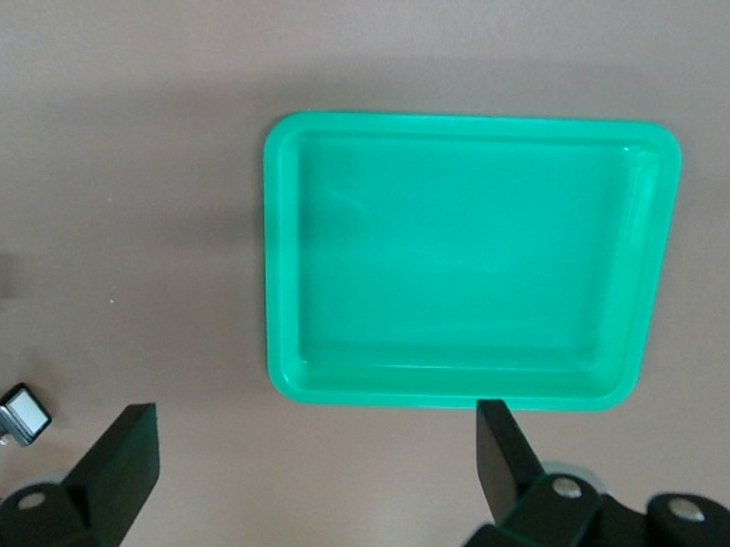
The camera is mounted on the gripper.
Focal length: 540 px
(1) How wide is the green tray from the gripper's point of view in cm? No need to be exact. Reply in plain English.
Solution: Approximately 33 centimetres.
